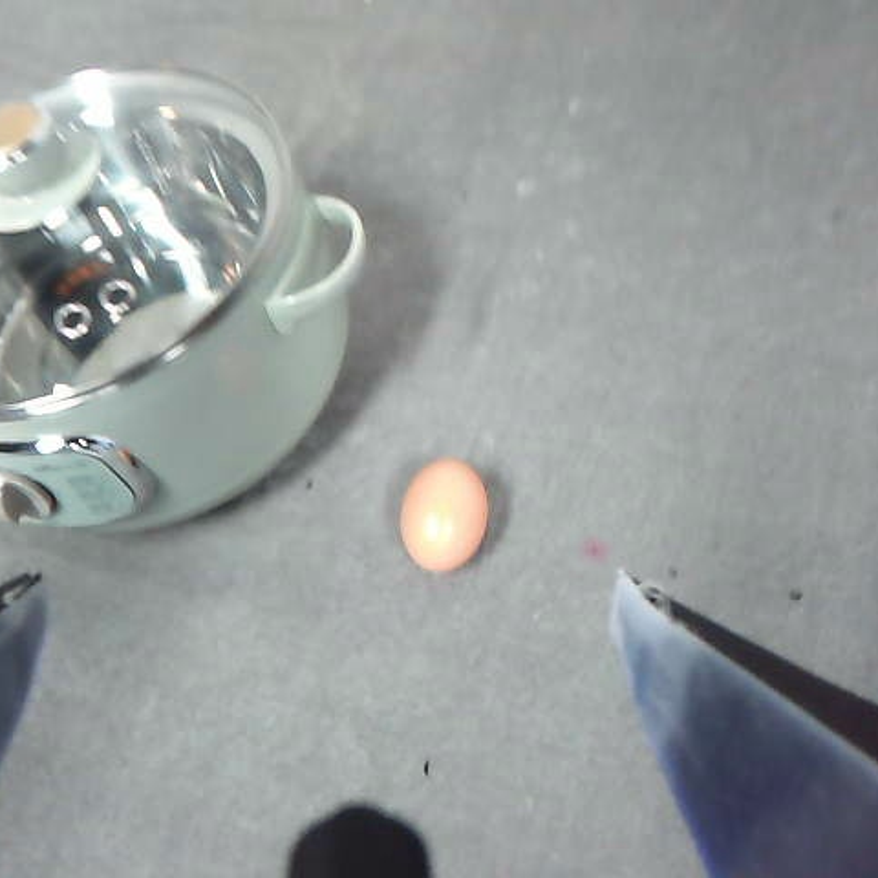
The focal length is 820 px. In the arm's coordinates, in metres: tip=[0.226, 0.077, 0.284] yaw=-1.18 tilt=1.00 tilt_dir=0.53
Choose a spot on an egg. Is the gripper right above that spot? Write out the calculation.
Egg: at (447, 502)
Going straight down, the gripper lands at: (472, 863)
Error right in the picture: about 0.002 m
Error up in the picture: about 0.150 m
Picture right, in the arm's axes = (cos(yaw), sin(yaw)) = (cos(-1.18), sin(-1.18)) = (0.381, -0.925)
Picture up, in the arm's axes = (-sin(yaw), cos(yaw)) = (0.925, 0.381)
Move = error right * picture right + error up * picture up = 0.002 * (0.381, -0.925) + 0.150 * (0.925, 0.381) = (0.140, 0.055) m
New position = tip + move = (0.226, 0.077) + (0.140, 0.055) = (0.366, 0.132) m
Distance to move = sqrt(0.140^2 + 0.055^2) = 0.150 m
Lined up (within 0.02 m)? 0.150 >= 0.02, so no
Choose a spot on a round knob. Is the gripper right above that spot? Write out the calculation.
Round knob: at (15, 498)
Going straight down, the gripper lands at: (472, 863)
Error right in the picture: about -0.200 m
Error up in the picture: about 0.147 m
Picture right, in the arm's axes = (cos(yaw), sin(yaw)) = (cos(-1.18), sin(-1.18)) = (0.381, -0.925)
Picture up, in the arm's axes = (-sin(yaw), cos(yaw)) = (0.925, 0.381)
Move = error right * picture right + error up * picture up = -0.200 * (0.381, -0.925) + 0.147 * (0.925, 0.381) = (0.060, 0.241) m
New position = tip + move = (0.226, 0.077) + (0.060, 0.241) = (0.286, 0.318) m
Distance to move = sqrt(0.060^2 + 0.241^2) = 0.248 m
Lined up (within 0.02 m)? 0.248 >= 0.02, so no
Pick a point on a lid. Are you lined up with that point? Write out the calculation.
Lid: at (55, 251)
Going straight down, the gripper lands at: (472, 863)
Error right in the picture: about -0.215 m
Error up in the picture: about 0.316 m
Picture right, in the arm's axes = (cos(yaw), sin(yaw)) = (cos(-1.18), sin(-1.18)) = (0.381, -0.925)
Picture up, in the arm's axes = (-sin(yaw), cos(yaw)) = (0.925, 0.381)
Move = error right * picture right + error up * picture up = -0.215 * (0.381, -0.925) + 0.316 * (0.925, 0.381) = (0.210, 0.319) m
New position = tip + move = (0.226, 0.077) + (0.210, 0.319) = (0.436, 0.396) m
Distance to move = sqrt(0.210^2 + 0.319^2) = 0.382 m
Lined up (within 0.02 m)? 0.382 >= 0.02, so no
